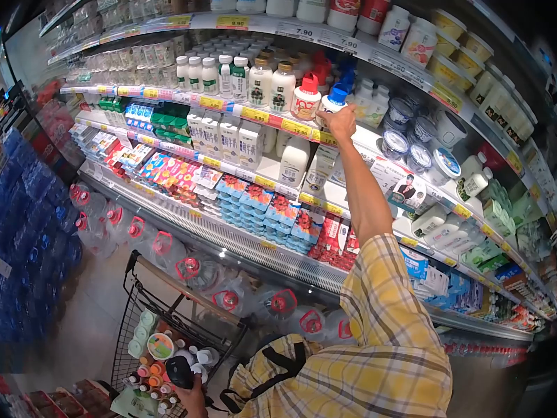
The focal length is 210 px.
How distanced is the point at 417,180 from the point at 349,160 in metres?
0.304

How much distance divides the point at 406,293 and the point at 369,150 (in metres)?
0.485

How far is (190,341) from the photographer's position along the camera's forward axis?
2.464 ft

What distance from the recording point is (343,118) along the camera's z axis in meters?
0.482

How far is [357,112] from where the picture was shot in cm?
59.1

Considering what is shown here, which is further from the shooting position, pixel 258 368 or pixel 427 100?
pixel 427 100

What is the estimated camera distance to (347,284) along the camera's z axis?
0.317m

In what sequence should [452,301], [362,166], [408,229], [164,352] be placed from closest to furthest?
[362,166] < [164,352] < [408,229] < [452,301]

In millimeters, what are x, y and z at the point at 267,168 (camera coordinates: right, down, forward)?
(-44, -171, 894)

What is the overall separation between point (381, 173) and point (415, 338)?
53.9 centimetres

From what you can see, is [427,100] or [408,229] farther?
[408,229]

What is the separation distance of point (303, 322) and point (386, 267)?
91.5 cm

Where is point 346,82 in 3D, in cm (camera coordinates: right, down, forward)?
(20.0, -36.9, 52.1)

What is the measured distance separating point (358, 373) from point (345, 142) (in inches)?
17.01

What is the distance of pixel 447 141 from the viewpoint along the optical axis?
0.524 metres

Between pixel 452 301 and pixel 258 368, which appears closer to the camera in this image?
pixel 258 368

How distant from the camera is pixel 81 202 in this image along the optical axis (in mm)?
1113

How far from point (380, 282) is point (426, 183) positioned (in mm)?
516

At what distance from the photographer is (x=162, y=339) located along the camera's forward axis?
630mm

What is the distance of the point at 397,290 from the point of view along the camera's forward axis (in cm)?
21.7

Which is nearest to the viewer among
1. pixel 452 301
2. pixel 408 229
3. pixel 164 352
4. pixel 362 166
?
pixel 362 166

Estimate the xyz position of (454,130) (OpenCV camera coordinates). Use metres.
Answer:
(0.571, -0.259, 0.481)

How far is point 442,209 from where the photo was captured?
691 millimetres
